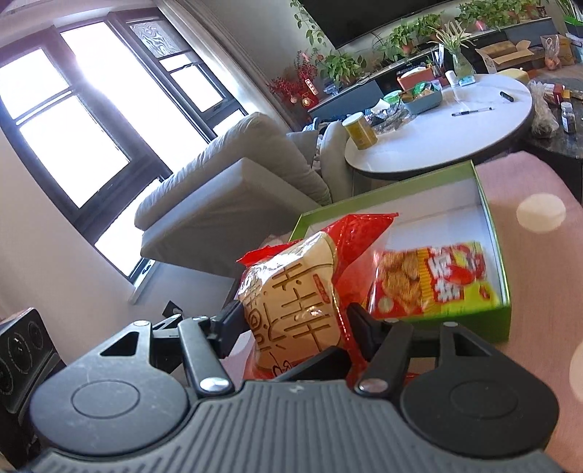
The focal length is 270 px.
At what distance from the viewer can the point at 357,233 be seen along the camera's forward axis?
13.8 cm

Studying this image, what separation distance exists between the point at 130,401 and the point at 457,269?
0.257 m

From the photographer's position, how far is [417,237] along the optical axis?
12.97 inches

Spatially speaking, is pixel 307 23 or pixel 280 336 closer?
pixel 280 336

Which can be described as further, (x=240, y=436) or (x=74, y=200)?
(x=74, y=200)

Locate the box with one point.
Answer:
(503, 277)

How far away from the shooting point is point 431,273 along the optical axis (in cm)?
22.9

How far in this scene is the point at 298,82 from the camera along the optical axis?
2039mm

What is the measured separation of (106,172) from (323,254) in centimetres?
140.7

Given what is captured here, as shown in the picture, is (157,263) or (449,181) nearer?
(449,181)

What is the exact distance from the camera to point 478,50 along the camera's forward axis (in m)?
1.264

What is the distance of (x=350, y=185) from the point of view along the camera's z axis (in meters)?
0.849

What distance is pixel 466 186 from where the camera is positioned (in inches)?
11.19

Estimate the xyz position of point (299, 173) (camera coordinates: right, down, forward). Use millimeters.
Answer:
(14, -172, 668)

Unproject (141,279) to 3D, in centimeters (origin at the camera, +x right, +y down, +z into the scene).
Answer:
(-64.7, 15.9, 101.4)

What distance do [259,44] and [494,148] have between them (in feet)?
7.437

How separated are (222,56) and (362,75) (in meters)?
1.162

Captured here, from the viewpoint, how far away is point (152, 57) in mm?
1410
